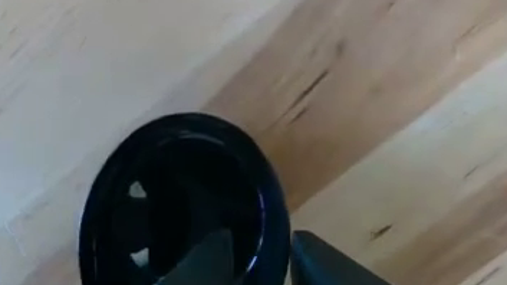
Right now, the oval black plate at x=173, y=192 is 1.1 in from the gripper tips.
